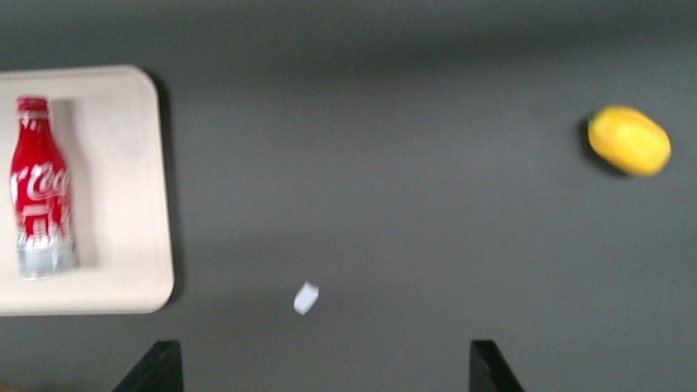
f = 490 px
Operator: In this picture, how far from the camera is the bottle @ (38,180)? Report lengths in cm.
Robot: Roughly 51cm.
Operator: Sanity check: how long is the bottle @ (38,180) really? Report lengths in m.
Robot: It measures roughly 0.19m.
